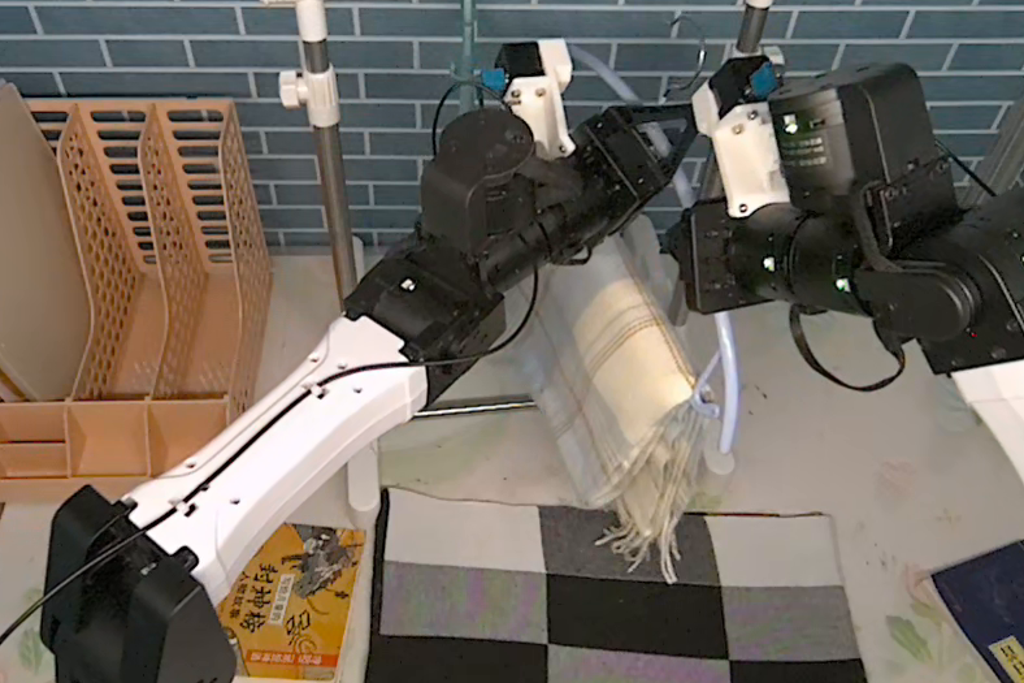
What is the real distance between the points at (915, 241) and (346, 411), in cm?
30.7
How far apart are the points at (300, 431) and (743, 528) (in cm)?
61.4
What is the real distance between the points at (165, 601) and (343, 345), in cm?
17.6
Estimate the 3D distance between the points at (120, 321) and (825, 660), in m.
0.83
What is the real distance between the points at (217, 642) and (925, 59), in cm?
97.0
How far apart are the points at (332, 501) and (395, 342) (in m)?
0.47
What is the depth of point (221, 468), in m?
0.51
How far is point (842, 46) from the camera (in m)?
1.05
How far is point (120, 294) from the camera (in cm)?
112.1
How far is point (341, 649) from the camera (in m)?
0.88
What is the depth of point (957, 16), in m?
1.02
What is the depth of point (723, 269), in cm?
57.8
